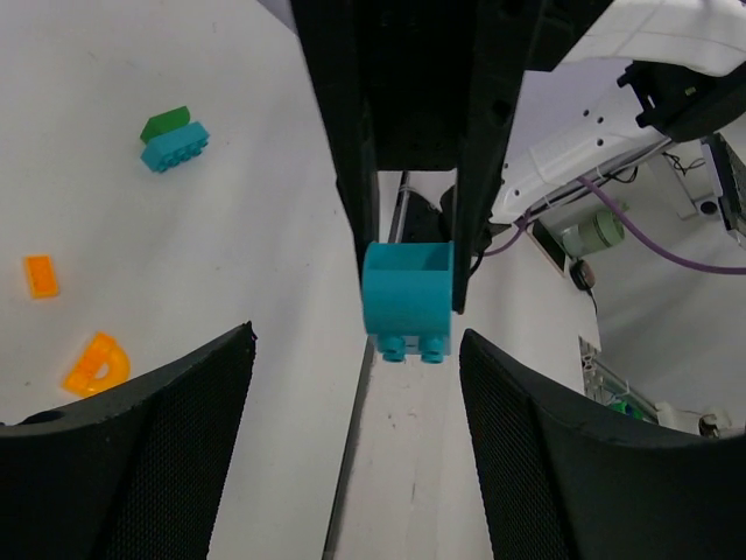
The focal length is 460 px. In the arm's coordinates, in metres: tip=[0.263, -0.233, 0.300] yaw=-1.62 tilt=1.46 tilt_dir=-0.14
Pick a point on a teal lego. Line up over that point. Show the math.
Teal lego: at (408, 277)
Spot straight below the gripper: (130, 458)
Offset right in the picture ≈ 0.015 m
Offset up in the picture ≈ 0.024 m
Picture right, in the arm's axes = (cos(yaw), sin(yaw)) = (cos(-1.62), sin(-1.62)) = (-0.049, -0.999)
Picture up, in the arm's axes = (-sin(yaw), cos(yaw)) = (0.999, -0.049)
Move = offset right · picture right + offset up · picture up = 0.015 · (-0.049, -0.999) + 0.024 · (0.999, -0.049) = (0.023, -0.016) m
Goal = tip + move = (0.263, -0.233) + (0.023, -0.016) = (0.286, -0.249) m
Distance to move = √(0.023² + (-0.016)²) = 0.028 m
Lined up before moving (within 0.02 m)? 0.028 ≥ 0.02, so no
